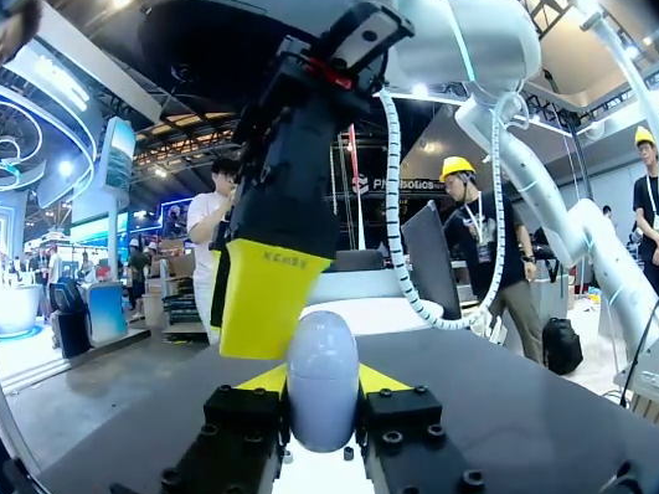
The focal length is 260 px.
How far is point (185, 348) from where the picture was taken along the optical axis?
8.034 ft

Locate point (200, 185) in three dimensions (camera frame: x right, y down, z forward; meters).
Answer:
(-3.167, -1.570, 5.796)

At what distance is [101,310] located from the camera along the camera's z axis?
201.4 centimetres

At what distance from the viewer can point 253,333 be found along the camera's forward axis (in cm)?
7.9

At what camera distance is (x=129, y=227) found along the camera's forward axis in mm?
5179

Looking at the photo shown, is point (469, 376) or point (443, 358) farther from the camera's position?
point (443, 358)

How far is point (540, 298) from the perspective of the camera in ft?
4.517

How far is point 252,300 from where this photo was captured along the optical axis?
0.076m

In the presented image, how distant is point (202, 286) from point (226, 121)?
551.2 centimetres

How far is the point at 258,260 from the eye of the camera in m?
0.072

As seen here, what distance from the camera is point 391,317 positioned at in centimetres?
91.4

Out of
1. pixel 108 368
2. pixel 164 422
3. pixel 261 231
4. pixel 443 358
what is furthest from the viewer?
pixel 108 368

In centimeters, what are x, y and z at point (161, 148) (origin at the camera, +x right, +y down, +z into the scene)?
(-413.5, -255.9, 523.0)

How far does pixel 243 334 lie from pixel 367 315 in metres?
0.931

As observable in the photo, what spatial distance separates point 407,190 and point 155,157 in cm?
605.6

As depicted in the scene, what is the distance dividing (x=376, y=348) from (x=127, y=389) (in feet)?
6.531

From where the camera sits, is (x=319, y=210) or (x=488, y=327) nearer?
(x=319, y=210)
